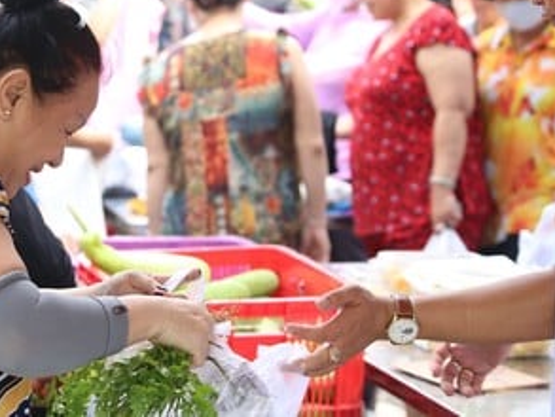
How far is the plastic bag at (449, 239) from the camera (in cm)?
595.7
